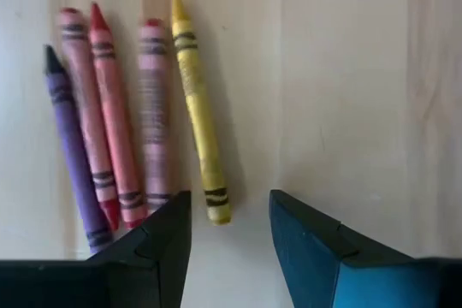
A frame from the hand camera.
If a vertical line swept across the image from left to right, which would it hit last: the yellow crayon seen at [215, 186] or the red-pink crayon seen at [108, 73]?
the yellow crayon
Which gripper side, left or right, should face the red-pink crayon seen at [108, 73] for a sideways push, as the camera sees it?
left
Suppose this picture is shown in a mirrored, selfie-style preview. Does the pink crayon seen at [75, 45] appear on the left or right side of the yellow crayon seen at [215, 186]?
right
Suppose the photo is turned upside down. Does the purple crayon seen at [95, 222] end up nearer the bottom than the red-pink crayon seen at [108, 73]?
no
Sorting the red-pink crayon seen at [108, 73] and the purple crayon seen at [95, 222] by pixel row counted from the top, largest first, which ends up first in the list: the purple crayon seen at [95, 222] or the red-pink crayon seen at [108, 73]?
the purple crayon
